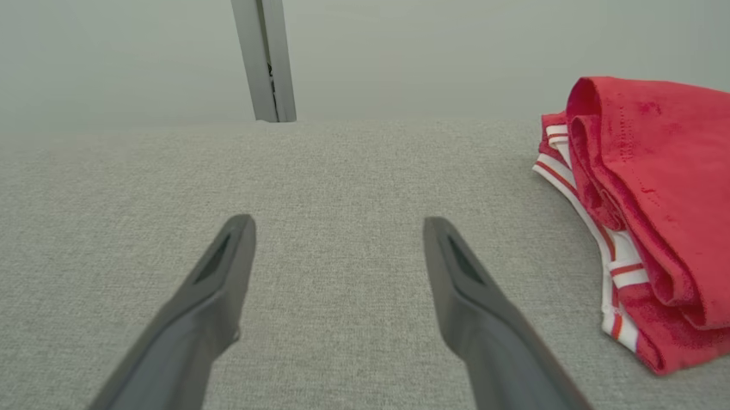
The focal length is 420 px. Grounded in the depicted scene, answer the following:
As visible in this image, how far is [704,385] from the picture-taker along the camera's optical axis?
197 millimetres

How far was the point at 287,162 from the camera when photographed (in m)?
0.352

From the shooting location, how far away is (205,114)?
0.735m

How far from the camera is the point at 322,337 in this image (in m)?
0.213

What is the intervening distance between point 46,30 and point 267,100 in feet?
1.257

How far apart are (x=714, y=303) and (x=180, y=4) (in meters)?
0.714

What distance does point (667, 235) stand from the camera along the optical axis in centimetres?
21.3

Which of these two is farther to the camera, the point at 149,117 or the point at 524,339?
the point at 149,117

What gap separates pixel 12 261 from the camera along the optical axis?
25.8 cm

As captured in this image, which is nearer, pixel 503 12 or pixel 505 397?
pixel 505 397

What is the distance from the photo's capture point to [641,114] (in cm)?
26.4

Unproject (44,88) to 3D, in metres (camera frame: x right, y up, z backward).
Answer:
(-0.570, 0.207, -0.697)

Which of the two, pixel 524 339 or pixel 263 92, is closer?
pixel 524 339

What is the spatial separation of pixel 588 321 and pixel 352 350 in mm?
118

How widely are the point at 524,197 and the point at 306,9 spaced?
1.621 feet

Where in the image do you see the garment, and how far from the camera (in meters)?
[711,222], 0.217 meters

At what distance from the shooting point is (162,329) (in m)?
0.071

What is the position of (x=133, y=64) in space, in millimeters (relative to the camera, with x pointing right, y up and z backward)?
(-390, 237, -680)
